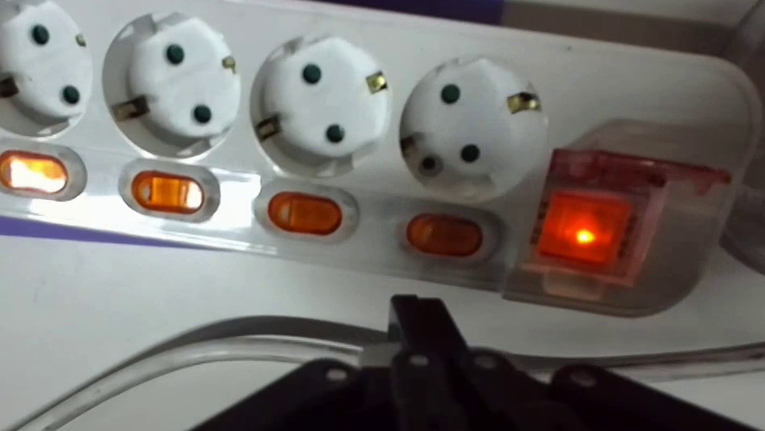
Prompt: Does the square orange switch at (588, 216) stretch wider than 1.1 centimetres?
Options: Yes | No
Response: Yes

